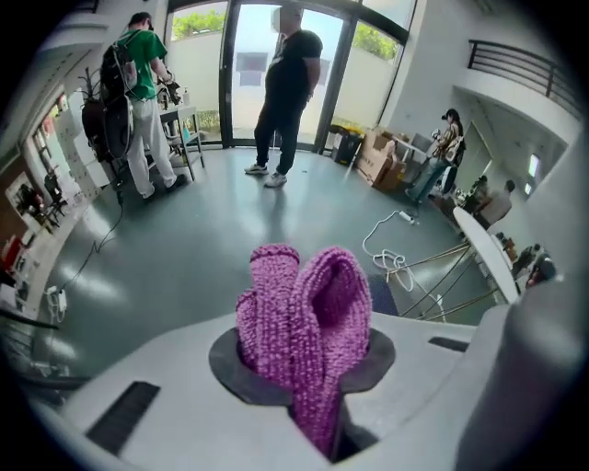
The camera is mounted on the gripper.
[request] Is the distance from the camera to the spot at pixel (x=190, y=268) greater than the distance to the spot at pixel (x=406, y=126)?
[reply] no
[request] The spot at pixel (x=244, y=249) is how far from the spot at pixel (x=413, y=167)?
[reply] 3301 millimetres
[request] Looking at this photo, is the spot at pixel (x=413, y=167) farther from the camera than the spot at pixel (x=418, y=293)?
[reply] yes
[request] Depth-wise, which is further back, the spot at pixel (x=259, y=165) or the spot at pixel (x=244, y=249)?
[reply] the spot at pixel (x=259, y=165)
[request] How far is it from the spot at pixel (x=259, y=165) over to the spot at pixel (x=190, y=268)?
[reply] 1237 millimetres
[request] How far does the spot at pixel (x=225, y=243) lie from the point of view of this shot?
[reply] 879 millimetres
